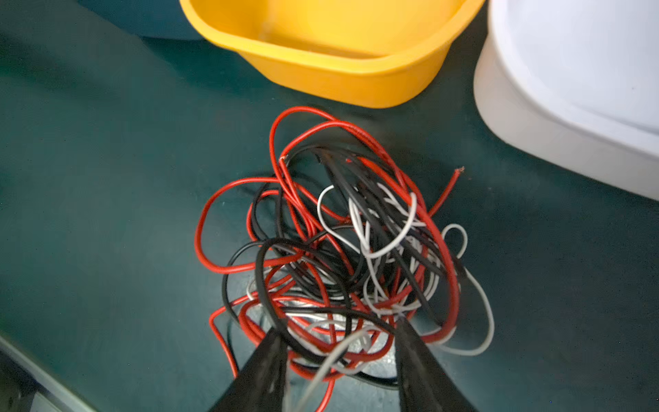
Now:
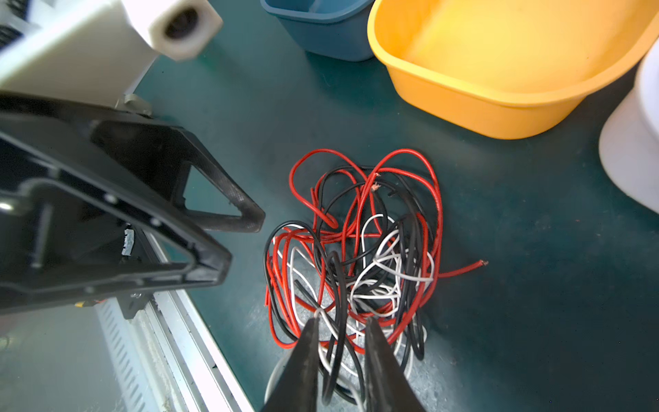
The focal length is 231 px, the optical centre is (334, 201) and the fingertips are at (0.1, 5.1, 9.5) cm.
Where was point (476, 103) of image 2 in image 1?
[349, 79]
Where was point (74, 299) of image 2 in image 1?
out of view
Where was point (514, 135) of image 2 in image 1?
[396, 101]
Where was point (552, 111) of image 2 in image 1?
[425, 67]
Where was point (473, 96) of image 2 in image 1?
[343, 73]
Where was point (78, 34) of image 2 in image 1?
out of view
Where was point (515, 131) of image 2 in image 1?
[396, 97]
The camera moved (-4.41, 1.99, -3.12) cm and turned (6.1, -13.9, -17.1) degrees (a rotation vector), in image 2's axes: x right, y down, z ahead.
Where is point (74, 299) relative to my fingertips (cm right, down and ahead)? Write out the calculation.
In image 1: out of view, so can't triangulate
Estimated depth ≈ 8.3 cm
Right of the camera ≈ -9.4 cm
Down from the camera ≈ 3.3 cm
From the fingertips = (right, down, depth) - fingertips = (-9.4, 3.3, 8.3) - (0.1, 5.1, 9.5) = (-9.5, -1.8, -1.2) cm
Between the fingers? no
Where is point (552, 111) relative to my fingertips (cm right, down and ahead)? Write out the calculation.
In image 1: (425, 67)
Lens distortion: small, but non-square pixels can throw off triangulation
Estimated depth ≈ 14.2 cm
Right of the camera ≈ 13.4 cm
Down from the camera ≈ -5.1 cm
From the fingertips = (right, down, depth) - fingertips = (13.4, -5.1, 14.2) - (0.1, 5.1, 9.5) = (13.3, -10.2, 4.7) cm
Between the fingers? no
